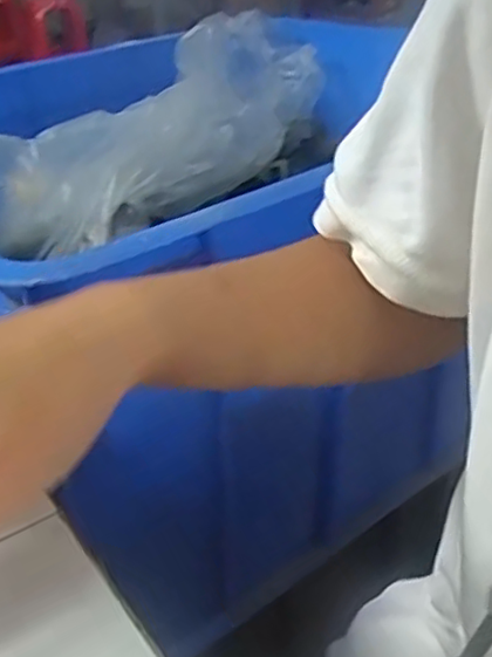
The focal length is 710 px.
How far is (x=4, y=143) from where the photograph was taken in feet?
1.82

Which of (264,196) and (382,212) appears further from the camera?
(264,196)

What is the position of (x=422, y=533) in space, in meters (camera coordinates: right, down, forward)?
(0.167, 0.195, 0.695)

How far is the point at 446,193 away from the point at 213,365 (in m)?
0.10

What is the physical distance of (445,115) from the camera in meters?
0.24

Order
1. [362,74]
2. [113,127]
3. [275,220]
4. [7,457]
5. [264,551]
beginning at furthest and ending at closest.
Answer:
[362,74], [113,127], [264,551], [275,220], [7,457]

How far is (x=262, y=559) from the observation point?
1.809ft

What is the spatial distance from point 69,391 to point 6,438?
2.2cm

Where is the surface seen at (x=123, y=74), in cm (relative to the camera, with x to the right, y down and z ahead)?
(-15.0, -31.2, 86.0)

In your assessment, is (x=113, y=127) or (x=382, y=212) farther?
(x=113, y=127)

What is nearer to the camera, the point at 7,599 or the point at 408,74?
the point at 7,599

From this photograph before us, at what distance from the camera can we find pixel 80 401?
0.21m

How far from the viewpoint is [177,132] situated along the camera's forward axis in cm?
64.5

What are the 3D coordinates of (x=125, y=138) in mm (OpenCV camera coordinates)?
(-105, -166, 614)

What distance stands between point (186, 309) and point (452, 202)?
102mm

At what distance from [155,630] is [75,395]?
1.163ft

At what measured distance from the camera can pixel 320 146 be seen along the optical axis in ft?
2.69

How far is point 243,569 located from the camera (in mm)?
540

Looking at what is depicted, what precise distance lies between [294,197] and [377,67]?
0.52m

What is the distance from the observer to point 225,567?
52.5 cm

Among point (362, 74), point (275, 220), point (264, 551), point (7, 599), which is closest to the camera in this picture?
point (7, 599)

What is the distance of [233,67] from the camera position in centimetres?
88.3

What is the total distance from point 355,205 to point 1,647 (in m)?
0.20
